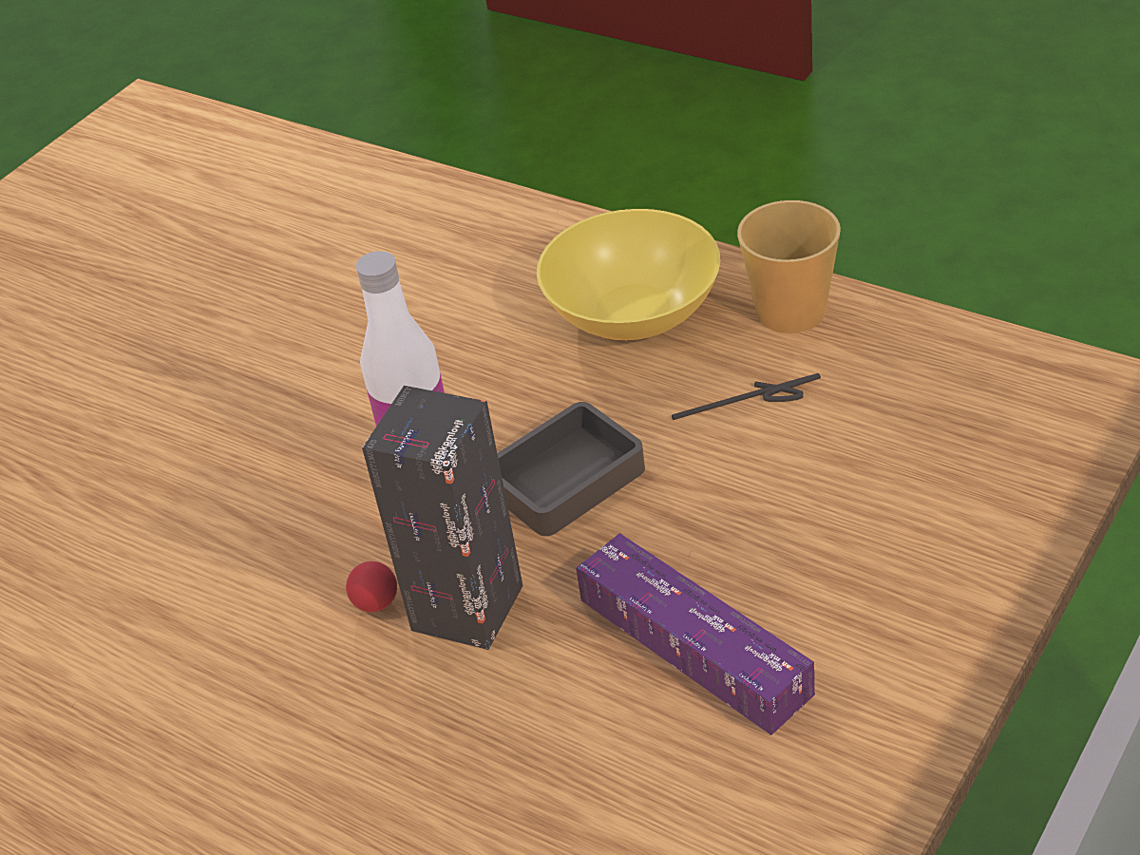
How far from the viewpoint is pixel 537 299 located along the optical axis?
1.598 m

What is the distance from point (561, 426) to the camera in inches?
56.71

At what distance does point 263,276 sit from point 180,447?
242 mm

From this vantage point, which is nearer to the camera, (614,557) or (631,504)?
(614,557)

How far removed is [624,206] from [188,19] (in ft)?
3.800

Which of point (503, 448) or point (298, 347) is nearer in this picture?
point (503, 448)

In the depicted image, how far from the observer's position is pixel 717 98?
2.999 meters

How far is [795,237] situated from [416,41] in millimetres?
1886

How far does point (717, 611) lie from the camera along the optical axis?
1245mm

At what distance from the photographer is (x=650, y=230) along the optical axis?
1594 mm

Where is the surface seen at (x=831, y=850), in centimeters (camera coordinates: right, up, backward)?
(17.4, -28.2, -113.4)

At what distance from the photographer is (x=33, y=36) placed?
344.5 cm

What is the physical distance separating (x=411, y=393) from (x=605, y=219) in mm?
438

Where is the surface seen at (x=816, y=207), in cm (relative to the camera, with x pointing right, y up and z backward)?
(21.8, 19.4, -150.4)

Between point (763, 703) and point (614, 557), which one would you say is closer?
point (763, 703)

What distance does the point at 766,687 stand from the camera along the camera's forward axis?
118.9 cm

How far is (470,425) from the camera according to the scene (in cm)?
118.5
